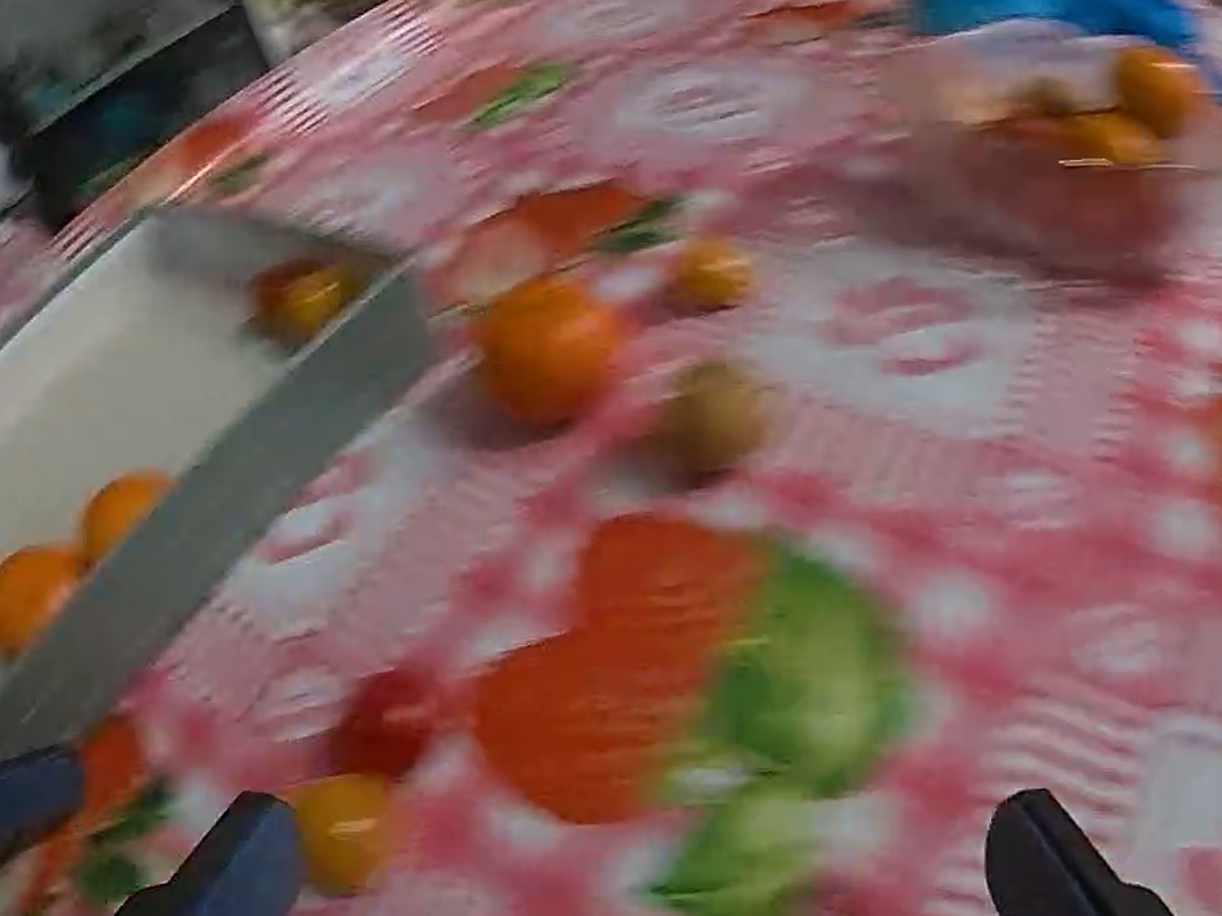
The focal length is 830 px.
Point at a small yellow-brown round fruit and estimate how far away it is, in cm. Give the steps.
Position in the image: (711, 421)
Endpoints: (672, 396), (752, 450)
Apparent size = √((752 - 672)² + (450 - 396)²) = 97 px
Physical size ≈ 2.2 cm
Distance = focal length × physical size / apparent size = 830 × 2.2 / 97 = 18.8 cm
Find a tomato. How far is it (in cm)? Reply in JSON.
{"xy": [390, 724], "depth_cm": 17.5}
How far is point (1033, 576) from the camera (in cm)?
16.6
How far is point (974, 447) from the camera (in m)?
0.189
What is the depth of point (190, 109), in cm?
120.0
